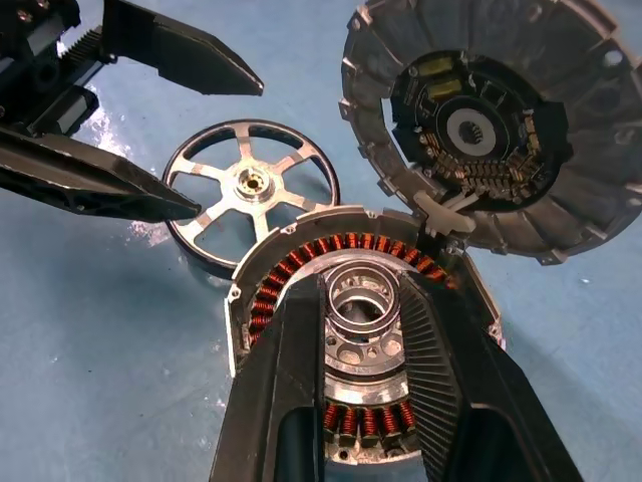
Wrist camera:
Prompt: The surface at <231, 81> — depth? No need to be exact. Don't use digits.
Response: twenty centimetres

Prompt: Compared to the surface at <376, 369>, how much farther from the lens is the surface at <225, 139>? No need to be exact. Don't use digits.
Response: nine centimetres

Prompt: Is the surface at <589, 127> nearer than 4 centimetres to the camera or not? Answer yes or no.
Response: no

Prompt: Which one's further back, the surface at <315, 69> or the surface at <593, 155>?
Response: the surface at <315, 69>

